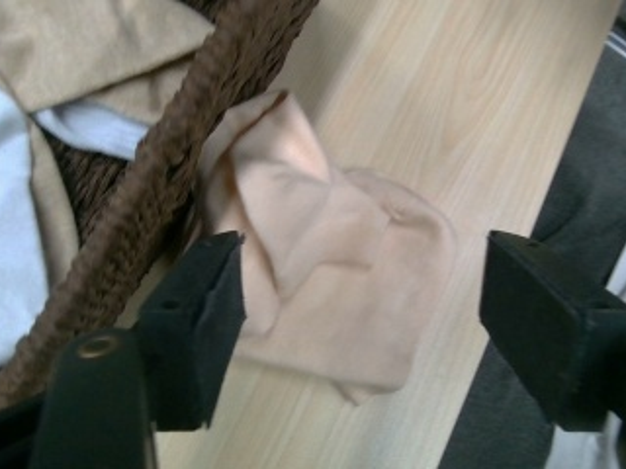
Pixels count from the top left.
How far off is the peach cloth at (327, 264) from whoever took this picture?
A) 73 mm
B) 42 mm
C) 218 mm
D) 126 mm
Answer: C
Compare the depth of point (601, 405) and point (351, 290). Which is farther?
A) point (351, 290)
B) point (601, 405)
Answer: A
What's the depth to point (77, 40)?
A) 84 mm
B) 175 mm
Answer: B
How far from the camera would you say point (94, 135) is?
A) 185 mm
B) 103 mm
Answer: A
